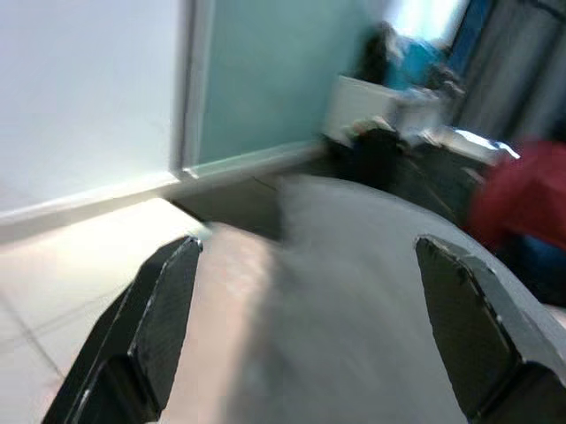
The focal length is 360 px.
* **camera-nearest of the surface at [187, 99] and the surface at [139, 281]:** the surface at [139, 281]
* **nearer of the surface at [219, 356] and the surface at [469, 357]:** the surface at [469, 357]
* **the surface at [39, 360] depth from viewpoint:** 32.7 in
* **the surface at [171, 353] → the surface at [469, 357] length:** 2.6 in
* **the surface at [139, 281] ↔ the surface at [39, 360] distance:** 38.1 in
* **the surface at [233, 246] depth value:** 18.8 in
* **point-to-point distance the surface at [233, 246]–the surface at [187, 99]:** 40.3 in
